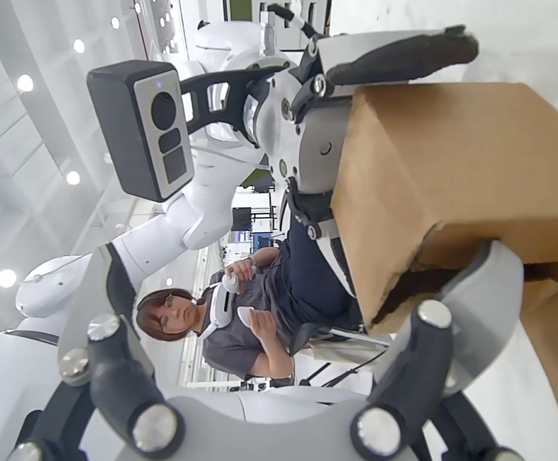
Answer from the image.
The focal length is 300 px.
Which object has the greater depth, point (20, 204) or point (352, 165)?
point (20, 204)
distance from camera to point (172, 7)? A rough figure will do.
6265 millimeters
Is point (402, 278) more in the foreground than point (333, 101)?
yes
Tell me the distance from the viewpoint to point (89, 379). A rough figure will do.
76 millimeters
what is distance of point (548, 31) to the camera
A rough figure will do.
109 millimeters
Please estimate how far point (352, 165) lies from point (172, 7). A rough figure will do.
8198 millimeters
